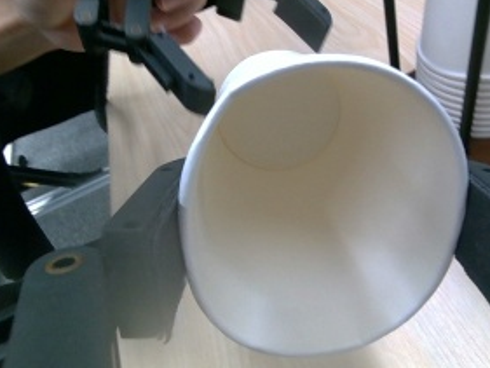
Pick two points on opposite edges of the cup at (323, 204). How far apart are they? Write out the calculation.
Physical size ≈ 6.3 cm
Edge pixels: (180, 204), (464, 204)
Apparent size = 464 - 180 = 284 px
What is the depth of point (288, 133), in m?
0.154
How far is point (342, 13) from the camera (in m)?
0.396
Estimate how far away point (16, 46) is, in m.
0.298
